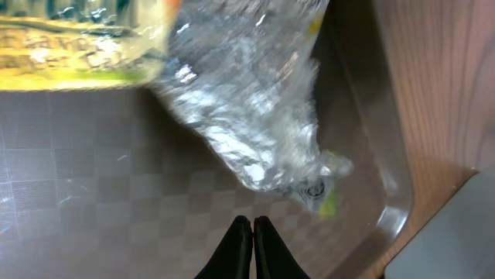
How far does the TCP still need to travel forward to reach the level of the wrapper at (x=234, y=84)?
1.9 cm
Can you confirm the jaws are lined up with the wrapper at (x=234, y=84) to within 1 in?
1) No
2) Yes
1
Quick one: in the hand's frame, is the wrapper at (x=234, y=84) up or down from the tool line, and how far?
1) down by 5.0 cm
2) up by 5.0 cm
2
